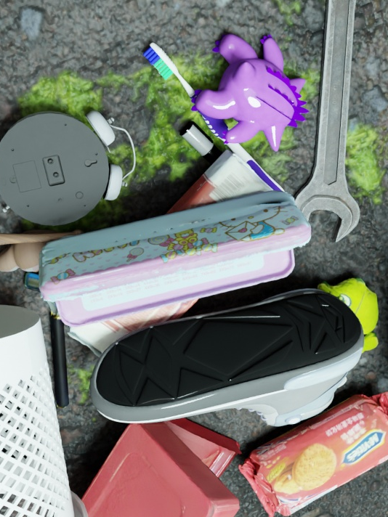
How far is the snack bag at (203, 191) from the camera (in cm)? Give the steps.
Opposite edges: (254, 171), (98, 355)
Physical size across the view ≈ 22.2 cm
Apparent size = √((254 − 98)² + (355 − 171)²) = 241 px
Focal length ≈ 670 px
Depth = focal length × physical size / apparent size = 670 × 22.2 / 241 = 61.7 cm
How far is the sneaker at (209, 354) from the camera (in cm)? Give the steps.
Opposite edges: (93, 405), (363, 340)
Physical size across the view ≈ 26.7 cm
Apparent size = √((363 − 93)² + (405 − 340)²) = 278 px
Depth = focal length × physical size / apparent size = 670 × 26.7 / 278 = 64.3 cm
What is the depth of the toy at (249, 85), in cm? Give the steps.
Opposite edges: (270, 35), (271, 147)
Physical size across the view ≈ 9.7 cm
Apparent size = √((271 − 270)² + (147 − 35)²) = 112 px
Depth = focal length × physical size / apparent size = 670 × 9.7 / 112 = 58.0 cm
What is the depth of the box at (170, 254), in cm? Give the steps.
Opposite edges: (39, 290), (310, 227)
Physical size across the view ≈ 22.6 cm
Apparent size = √((310 − 39)² + (290 − 227)²) = 278 px
Depth = focal length × physical size / apparent size = 670 × 22.6 / 278 = 54.5 cm
